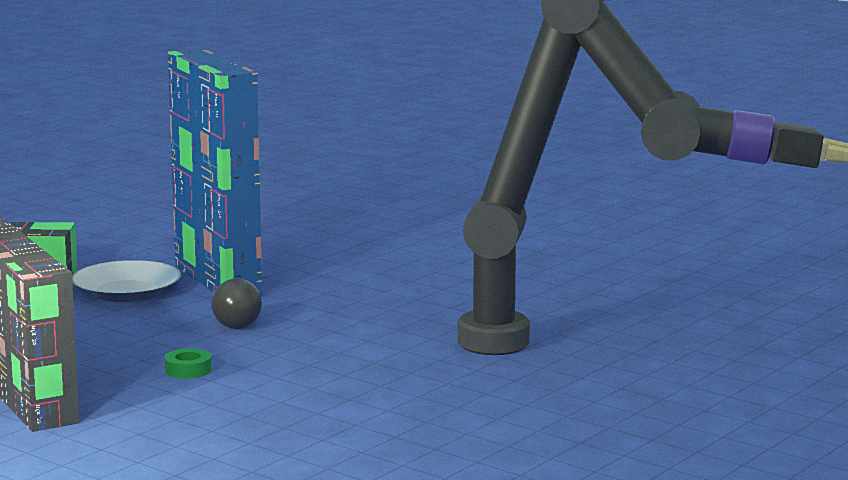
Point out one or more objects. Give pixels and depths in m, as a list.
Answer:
- ball (236,303): 2.564 m
- plate (126,279): 2.792 m

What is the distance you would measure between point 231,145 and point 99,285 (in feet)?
0.976

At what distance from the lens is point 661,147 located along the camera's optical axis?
2363mm

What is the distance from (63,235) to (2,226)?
35.6cm

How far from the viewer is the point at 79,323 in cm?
262.1

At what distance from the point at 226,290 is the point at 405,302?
272 mm

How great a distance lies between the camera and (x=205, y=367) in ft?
7.965

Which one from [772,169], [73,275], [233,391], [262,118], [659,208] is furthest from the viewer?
[262,118]

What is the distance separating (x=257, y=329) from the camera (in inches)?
102.31

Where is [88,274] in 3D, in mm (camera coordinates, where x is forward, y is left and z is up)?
(2773, 474, -49)

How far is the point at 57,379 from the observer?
7.380ft

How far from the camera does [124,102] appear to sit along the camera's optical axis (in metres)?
3.934

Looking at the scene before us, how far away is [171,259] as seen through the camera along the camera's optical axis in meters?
2.902

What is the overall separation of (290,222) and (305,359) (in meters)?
0.636

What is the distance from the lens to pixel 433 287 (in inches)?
109.25

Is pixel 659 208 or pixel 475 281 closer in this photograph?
pixel 475 281

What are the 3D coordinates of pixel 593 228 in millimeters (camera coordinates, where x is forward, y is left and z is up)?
(3066, -265, 18)

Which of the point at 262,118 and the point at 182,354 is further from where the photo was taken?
the point at 262,118
